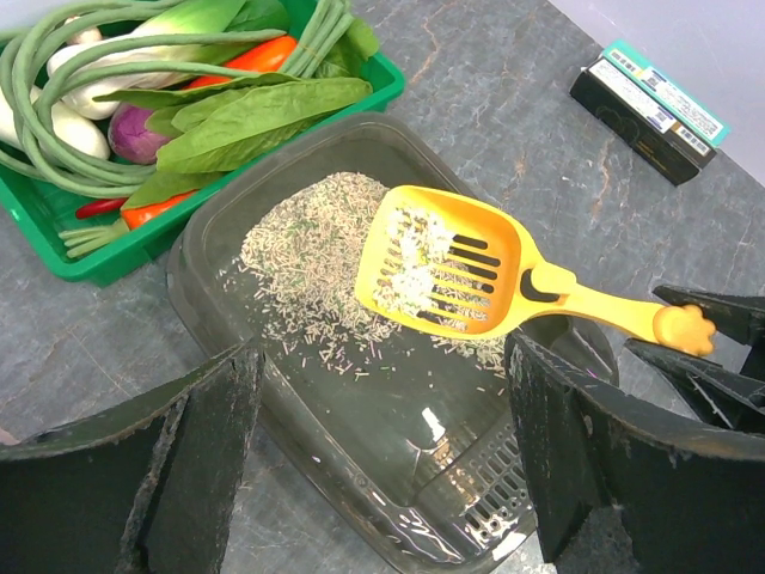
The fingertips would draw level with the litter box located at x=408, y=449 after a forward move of 74mm.
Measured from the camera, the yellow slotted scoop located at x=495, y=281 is 323mm away.
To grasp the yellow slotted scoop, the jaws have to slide right.
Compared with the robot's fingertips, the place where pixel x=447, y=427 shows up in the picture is lower.
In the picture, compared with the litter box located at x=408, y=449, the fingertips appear higher.
